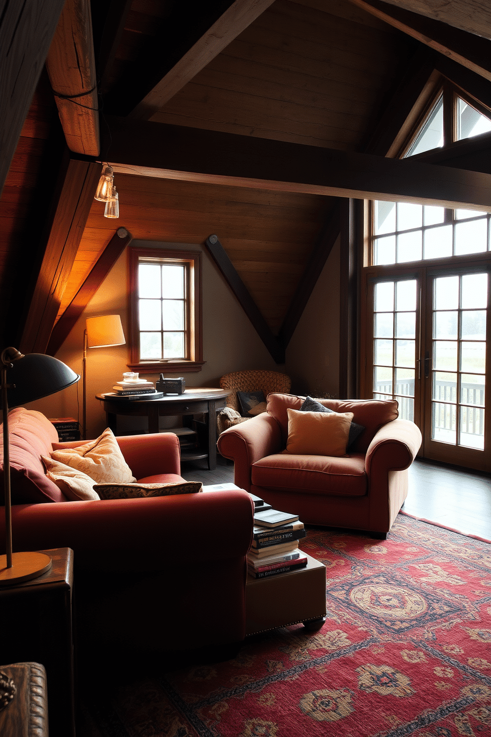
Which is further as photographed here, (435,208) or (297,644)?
(435,208)

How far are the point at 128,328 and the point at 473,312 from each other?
353cm

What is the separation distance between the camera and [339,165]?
3451 mm

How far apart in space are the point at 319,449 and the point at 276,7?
11.6 ft

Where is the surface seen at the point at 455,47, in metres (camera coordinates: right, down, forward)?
(1.26, -1.94, 3.23)

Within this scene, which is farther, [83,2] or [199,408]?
[199,408]

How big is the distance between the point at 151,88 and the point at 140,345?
3.47 metres

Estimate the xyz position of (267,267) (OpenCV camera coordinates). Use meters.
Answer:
(0.26, -1.21, 6.45)

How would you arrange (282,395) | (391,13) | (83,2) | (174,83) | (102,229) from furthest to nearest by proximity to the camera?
(102,229) > (282,395) > (391,13) > (174,83) > (83,2)

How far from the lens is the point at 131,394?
16.6ft

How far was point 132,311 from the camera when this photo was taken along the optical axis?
590 centimetres

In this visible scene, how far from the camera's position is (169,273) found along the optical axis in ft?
20.3

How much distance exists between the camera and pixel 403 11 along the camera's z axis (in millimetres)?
3383

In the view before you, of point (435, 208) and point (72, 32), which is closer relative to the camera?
point (72, 32)

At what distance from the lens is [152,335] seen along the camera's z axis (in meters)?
6.14

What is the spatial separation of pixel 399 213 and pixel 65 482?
456 centimetres

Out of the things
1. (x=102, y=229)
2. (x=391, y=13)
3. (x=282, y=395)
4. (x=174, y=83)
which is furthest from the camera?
(x=102, y=229)

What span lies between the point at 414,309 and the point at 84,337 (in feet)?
11.2

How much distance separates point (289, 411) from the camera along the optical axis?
407 cm

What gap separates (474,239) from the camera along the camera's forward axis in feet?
15.9

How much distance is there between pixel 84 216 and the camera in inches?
137

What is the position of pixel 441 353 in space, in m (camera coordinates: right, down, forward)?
(1.91, -0.15, 5.21)

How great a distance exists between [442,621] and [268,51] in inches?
174
